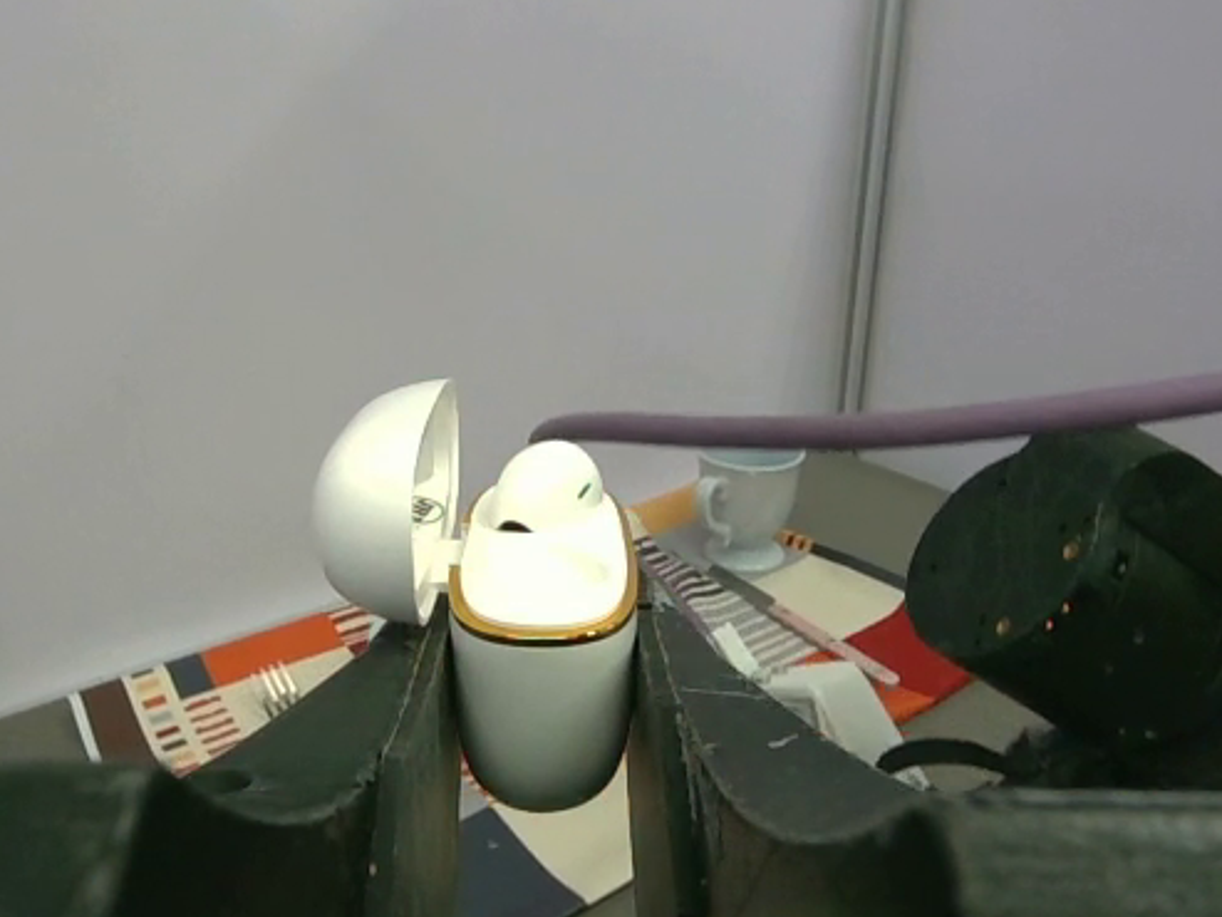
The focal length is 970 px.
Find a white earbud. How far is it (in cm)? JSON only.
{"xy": [546, 487], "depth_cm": 12.8}
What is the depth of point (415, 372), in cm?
76.3
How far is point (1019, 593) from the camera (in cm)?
21.2
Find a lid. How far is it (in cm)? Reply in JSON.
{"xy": [387, 474], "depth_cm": 10.4}
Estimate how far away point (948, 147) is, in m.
0.915
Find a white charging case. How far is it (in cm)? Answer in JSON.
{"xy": [541, 598], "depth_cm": 11.0}
